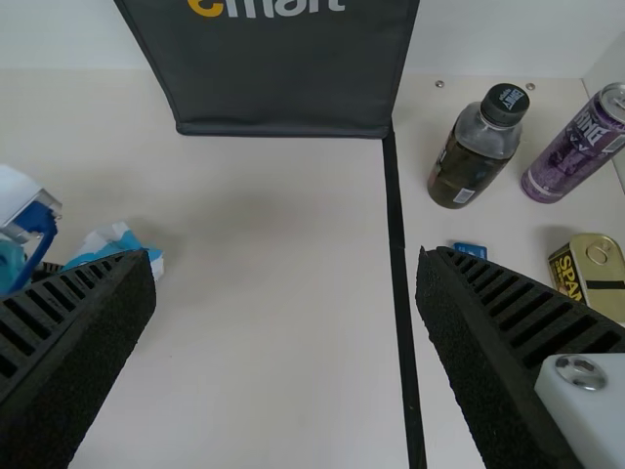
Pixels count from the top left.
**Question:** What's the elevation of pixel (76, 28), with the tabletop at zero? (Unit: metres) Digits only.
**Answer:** 0.069

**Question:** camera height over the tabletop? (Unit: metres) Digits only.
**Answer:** 0.435

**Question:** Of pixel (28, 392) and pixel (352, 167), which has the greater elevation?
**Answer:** pixel (28, 392)

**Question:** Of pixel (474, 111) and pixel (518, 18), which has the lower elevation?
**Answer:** pixel (518, 18)

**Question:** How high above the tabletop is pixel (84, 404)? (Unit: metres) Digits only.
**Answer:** 0.351

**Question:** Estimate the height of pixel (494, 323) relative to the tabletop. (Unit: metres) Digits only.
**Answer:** 0.356

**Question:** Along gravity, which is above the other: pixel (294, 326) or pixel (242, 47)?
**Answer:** pixel (242, 47)

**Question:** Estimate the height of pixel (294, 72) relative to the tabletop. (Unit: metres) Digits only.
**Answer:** 0.110

